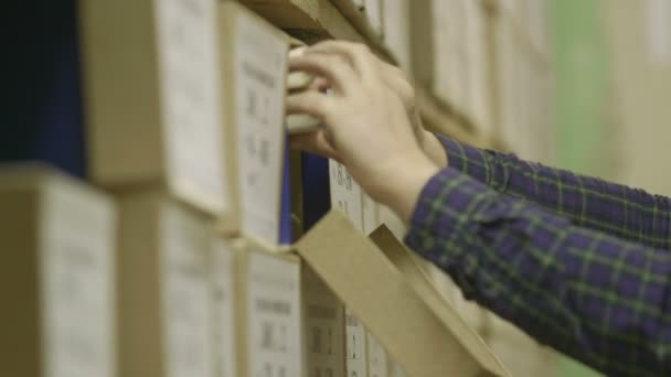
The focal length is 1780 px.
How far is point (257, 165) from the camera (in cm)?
178.1
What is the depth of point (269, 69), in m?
1.822
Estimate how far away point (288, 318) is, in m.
1.832
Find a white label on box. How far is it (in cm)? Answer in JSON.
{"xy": [259, 126], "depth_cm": 179.0}
